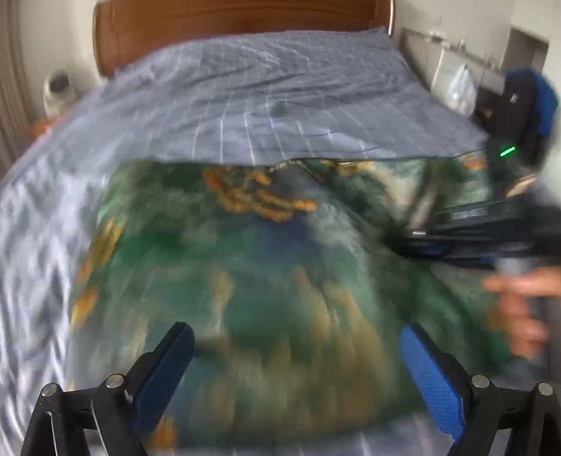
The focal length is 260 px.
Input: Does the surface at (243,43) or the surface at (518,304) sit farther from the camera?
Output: surface at (243,43)
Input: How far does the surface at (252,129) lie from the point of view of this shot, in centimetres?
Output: 50.0
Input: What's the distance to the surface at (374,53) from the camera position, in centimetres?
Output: 118.5
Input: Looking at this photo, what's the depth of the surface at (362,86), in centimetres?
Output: 81.8
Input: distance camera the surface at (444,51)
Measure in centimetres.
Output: 108.8
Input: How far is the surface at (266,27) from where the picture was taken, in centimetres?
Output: 121.0
